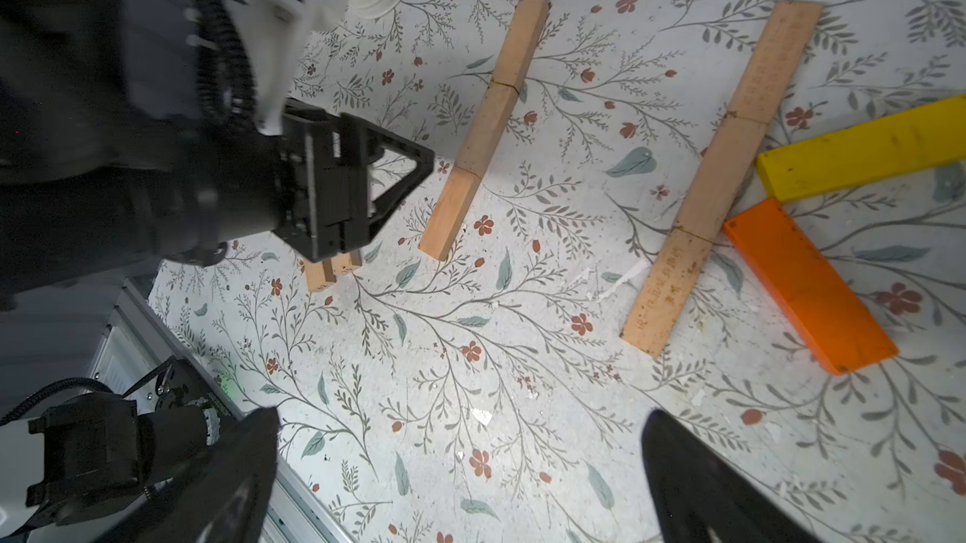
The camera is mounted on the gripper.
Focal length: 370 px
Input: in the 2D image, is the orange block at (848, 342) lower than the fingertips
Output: No.
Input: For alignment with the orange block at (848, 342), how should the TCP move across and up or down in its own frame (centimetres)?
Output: The gripper should go 19.8 cm right and 4.9 cm down.
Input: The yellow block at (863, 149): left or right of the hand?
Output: Easy: right.
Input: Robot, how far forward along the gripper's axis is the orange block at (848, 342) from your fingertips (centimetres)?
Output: The orange block at (848, 342) is 8.2 cm ahead.
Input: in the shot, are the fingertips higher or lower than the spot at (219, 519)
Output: The fingertips are higher in the shot.
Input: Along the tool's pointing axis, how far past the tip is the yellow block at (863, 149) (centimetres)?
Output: Still 13.6 cm.
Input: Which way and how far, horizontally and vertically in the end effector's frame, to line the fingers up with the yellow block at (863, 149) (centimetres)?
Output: The sideways and vertical offset from the gripper's axis to the yellow block at (863, 149) is 21.8 cm right and 3.1 cm up.
